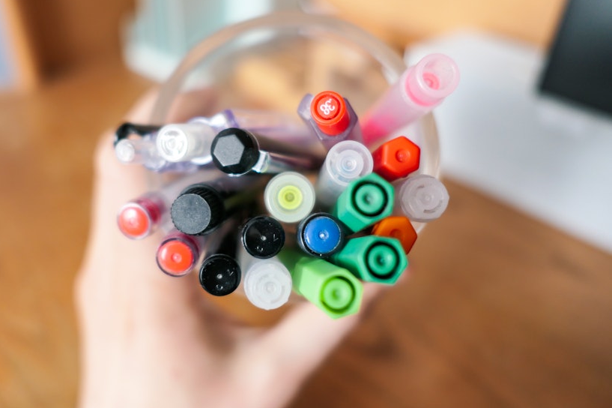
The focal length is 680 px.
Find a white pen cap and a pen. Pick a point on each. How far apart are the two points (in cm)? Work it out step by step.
White pen cap: at (342, 169), depth ≈ 17.8 cm
Pen: at (258, 154), depth ≈ 17.9 cm
Offset across the image ≈ 2.2 cm
Depth offset = 17.9 − 17.8 = 0.1 cm
Straight-line distance = √(offset across the image² + depth offset²) = √(2.2² + 0.1²) = 2.2 cm
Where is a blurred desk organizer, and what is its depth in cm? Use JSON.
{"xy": [202, 7], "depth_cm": 48.4}
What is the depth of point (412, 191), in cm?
18.0
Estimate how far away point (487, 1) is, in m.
0.403
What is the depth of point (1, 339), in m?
0.279
